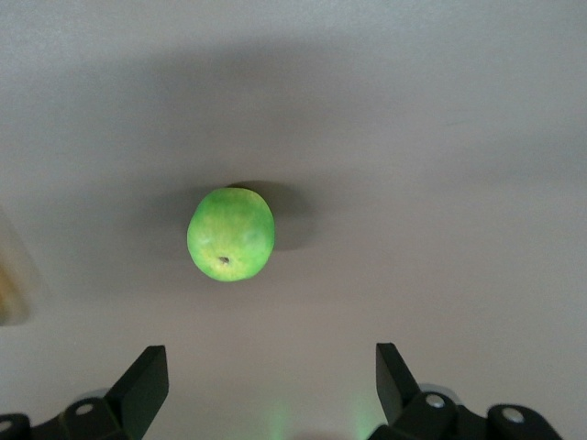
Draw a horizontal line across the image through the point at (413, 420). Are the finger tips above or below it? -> In the image, the finger tips are above the point at (413, 420).
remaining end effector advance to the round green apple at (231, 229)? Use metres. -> Roughly 0.131 m ahead of the tips.
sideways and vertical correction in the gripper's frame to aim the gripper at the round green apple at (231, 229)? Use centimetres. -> Move the gripper 4.0 cm to the left and 3.8 cm up.
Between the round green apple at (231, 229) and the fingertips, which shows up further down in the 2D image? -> The fingertips are further down in the 2D image.
